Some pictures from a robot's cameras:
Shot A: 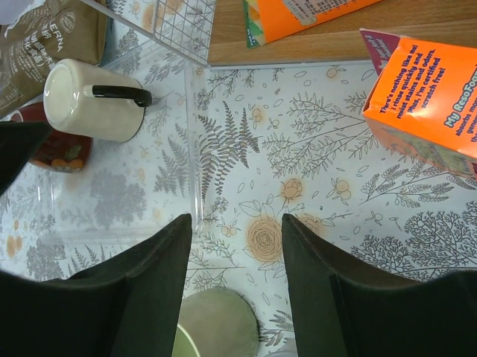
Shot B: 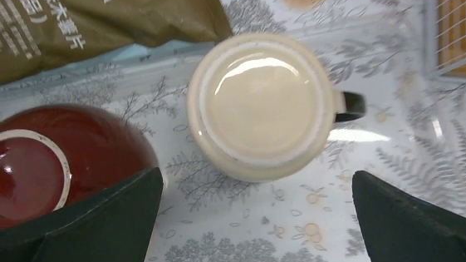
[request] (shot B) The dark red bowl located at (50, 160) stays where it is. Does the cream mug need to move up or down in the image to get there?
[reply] down
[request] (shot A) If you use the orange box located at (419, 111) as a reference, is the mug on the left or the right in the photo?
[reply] left
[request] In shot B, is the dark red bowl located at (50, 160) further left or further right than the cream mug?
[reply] left
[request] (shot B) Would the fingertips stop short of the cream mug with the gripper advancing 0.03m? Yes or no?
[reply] yes
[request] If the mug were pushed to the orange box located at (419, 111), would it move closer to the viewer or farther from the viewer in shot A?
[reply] closer
